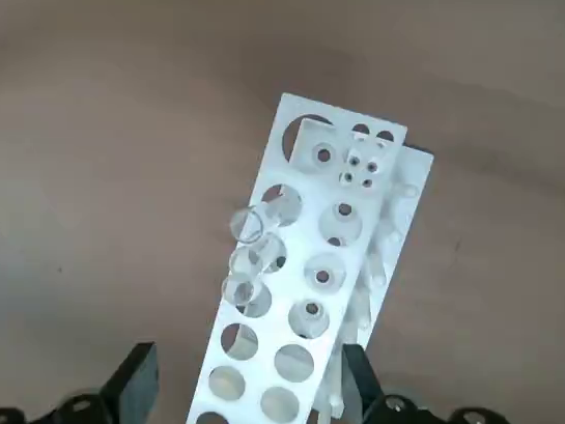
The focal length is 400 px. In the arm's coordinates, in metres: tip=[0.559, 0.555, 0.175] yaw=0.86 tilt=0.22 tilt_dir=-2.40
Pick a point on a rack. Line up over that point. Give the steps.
Rack: at (306, 239)
Where the gripper would land: (286, 301)
Offset right in the picture ≈ 0.011 m
Offset up in the picture ≈ 0.035 m
Picture right, in the arm's axes = (cos(yaw), sin(yaw)) = (cos(0.86), sin(0.86)) = (0.652, 0.758)
Picture up, in the arm's axes = (-sin(yaw), cos(yaw)) = (-0.758, 0.652)
Move = offset right · picture right + offset up · picture up = 0.011 · (0.652, 0.758) + 0.035 · (-0.758, 0.652) = (-0.019, 0.031) m
Goal = tip + move = (0.559, 0.555) + (-0.019, 0.031) = (0.540, 0.586) m
Length of the move = √((-0.019)² + 0.031²) = 0.036 m
Lined up before the move (within 0.02 m)? 0.036 ≥ 0.02, so no
